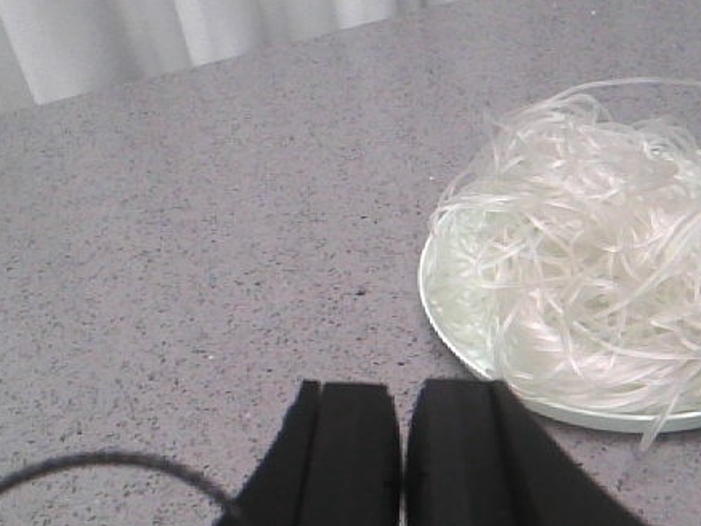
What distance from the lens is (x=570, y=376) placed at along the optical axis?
11.27 inches

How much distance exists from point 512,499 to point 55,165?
52.5 cm

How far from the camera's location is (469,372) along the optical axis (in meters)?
0.34

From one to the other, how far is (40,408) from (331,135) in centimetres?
25.1

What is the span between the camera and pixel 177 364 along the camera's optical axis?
37.7 cm

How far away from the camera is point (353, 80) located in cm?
58.6

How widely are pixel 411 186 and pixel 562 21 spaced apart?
0.24 meters

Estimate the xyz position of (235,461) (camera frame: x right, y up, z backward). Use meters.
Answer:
(-0.047, -0.081, -0.327)

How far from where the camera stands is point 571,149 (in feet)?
1.07

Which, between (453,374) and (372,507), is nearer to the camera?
(372,507)

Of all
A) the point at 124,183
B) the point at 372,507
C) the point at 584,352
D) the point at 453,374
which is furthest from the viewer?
the point at 124,183

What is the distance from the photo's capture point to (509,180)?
330 mm

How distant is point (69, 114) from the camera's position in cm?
61.9

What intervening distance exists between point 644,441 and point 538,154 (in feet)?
0.41

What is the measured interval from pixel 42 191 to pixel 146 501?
0.28 metres

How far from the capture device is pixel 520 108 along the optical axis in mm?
512

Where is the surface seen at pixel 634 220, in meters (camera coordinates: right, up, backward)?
(0.113, 0.017, -0.306)

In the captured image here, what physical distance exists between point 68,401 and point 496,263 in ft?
0.67

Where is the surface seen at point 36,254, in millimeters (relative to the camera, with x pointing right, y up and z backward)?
(-182, 5, -473)

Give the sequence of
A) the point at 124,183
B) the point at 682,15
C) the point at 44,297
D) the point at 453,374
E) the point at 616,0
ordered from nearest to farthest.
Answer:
the point at 453,374, the point at 44,297, the point at 124,183, the point at 682,15, the point at 616,0

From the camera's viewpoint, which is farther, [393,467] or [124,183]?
[124,183]

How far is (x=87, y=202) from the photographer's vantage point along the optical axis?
51.0cm

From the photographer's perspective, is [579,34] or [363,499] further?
[579,34]
